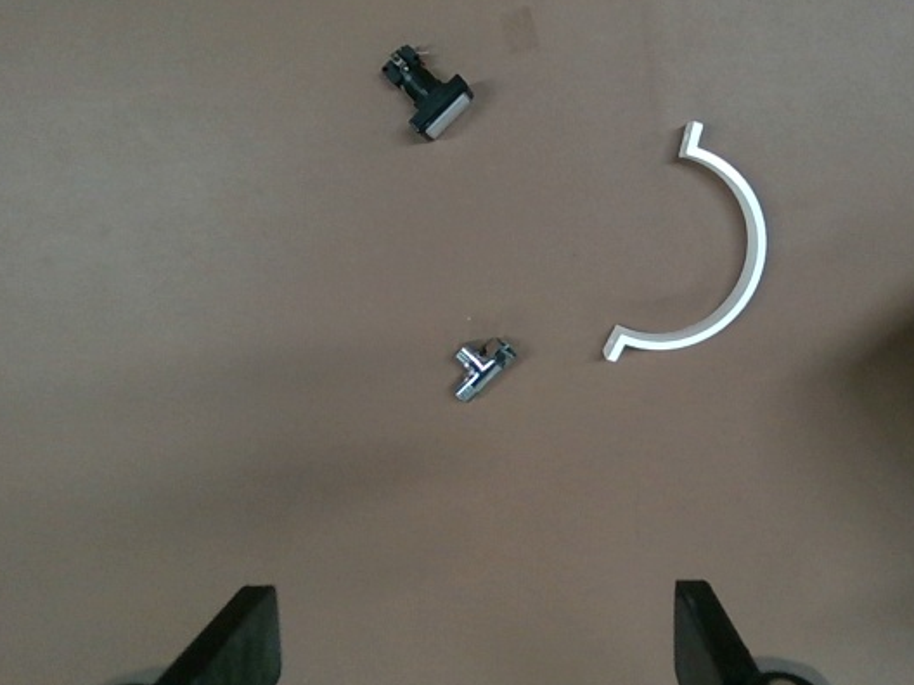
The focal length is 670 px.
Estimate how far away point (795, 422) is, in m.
0.570
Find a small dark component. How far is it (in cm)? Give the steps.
Pixel: (438, 102)
Edge pixels: (390, 56), (455, 121)
Apparent span = sqrt((455 - 390)^2 + (121 - 56)^2) = 92 px
Real span ≈ 6.7 cm
Distance = focal length * real span / apparent span = 670 * 6.7 / 92 = 48.8 cm
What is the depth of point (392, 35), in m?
0.498
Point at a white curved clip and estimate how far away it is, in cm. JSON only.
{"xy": [624, 338], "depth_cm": 53.4}
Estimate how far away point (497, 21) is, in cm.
49.8
